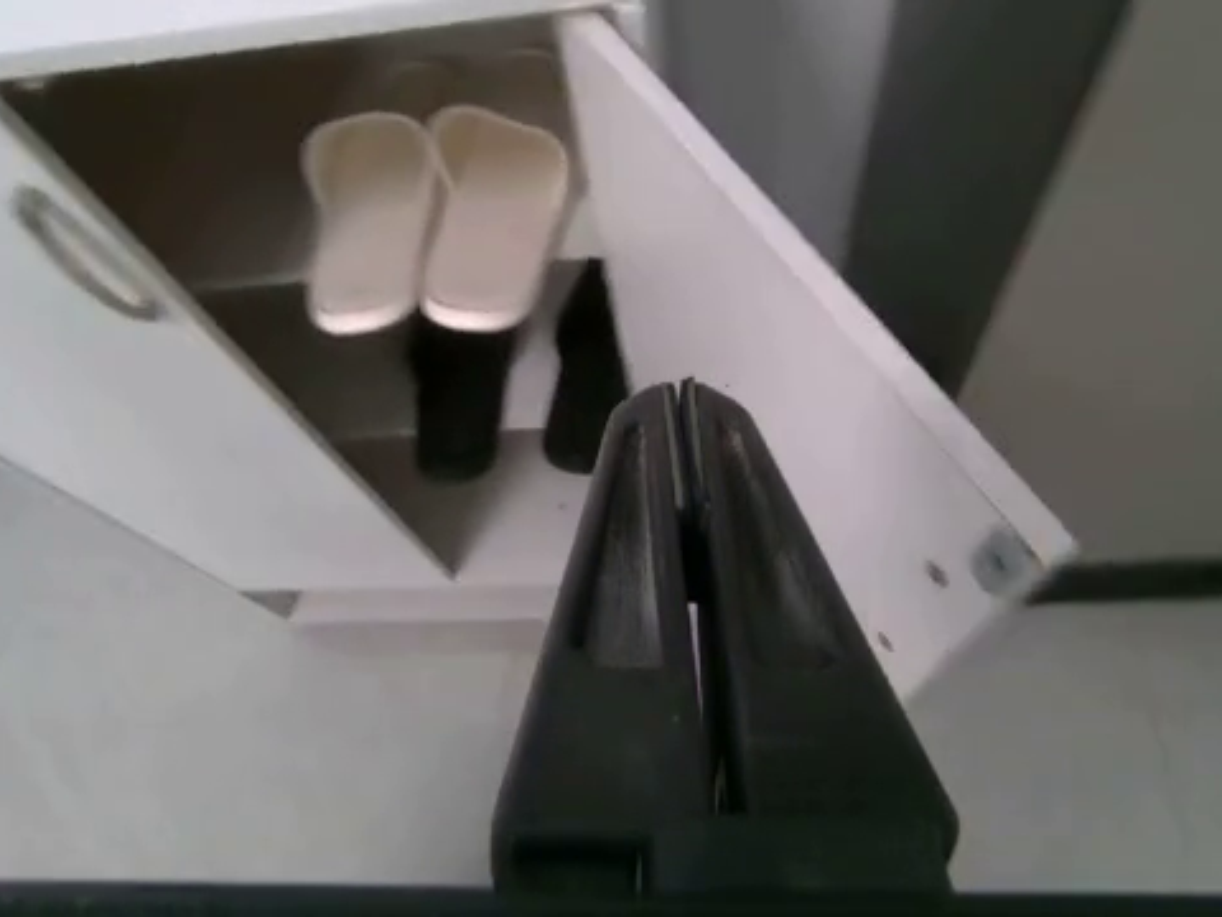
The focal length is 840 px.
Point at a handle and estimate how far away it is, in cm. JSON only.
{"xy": [49, 225], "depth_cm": 41.9}
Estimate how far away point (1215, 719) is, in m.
0.942
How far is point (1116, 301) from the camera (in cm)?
50.9
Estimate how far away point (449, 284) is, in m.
0.529
